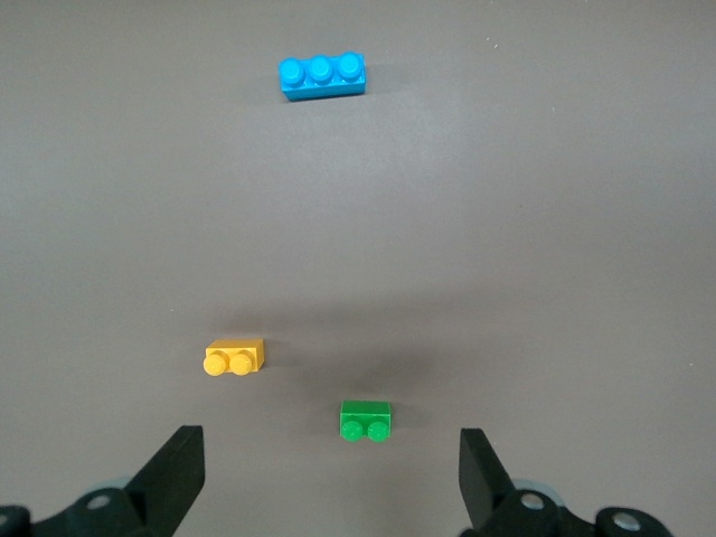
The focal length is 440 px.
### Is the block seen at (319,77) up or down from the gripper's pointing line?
Move up.

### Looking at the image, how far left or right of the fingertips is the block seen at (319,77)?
Best guess: 3.6 centimeters left.

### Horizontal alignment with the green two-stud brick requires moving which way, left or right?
Looks like right.

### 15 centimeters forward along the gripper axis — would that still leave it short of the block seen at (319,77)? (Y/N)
Y.

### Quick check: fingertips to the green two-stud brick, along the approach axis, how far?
35.8 centimeters in the pointing direction.

